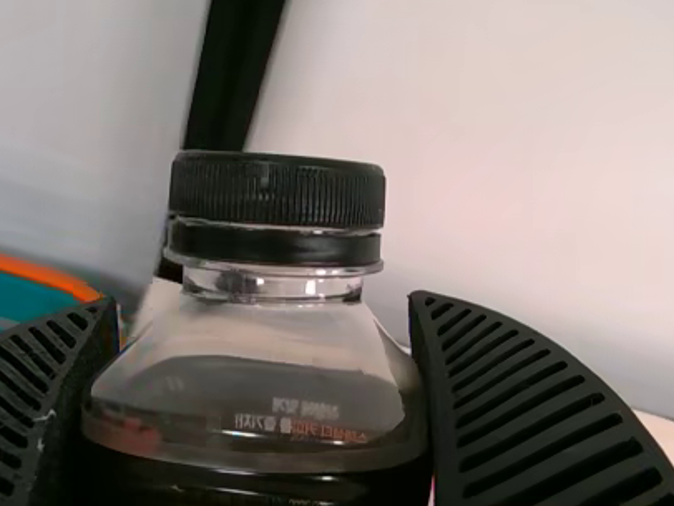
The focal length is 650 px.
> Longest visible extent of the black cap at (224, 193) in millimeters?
36 mm
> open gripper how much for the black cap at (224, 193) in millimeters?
17 mm
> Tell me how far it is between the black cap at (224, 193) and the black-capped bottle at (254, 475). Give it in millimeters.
44 mm
